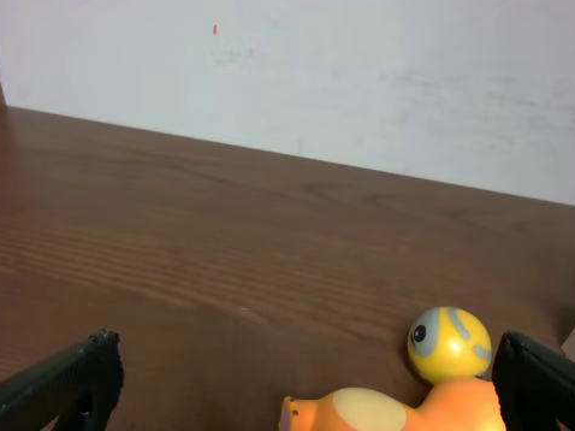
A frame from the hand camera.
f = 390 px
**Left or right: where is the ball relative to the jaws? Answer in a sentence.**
In this image, the ball sits on the gripper's right.

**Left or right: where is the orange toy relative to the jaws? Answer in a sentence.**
In this image, the orange toy sits on the gripper's right.

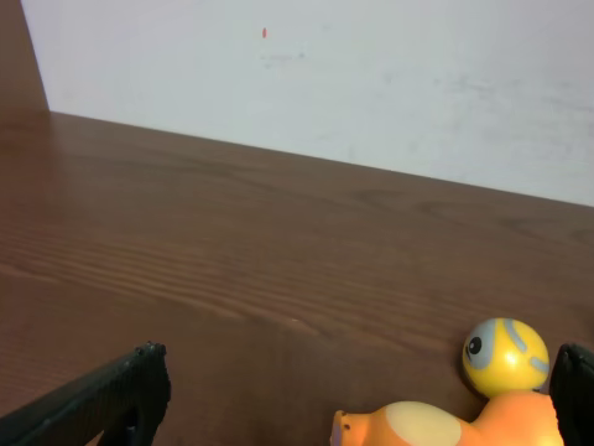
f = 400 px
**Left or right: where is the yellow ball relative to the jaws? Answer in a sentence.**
In this image, the yellow ball sits on the gripper's right.

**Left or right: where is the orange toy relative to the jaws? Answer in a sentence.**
In this image, the orange toy sits on the gripper's right.

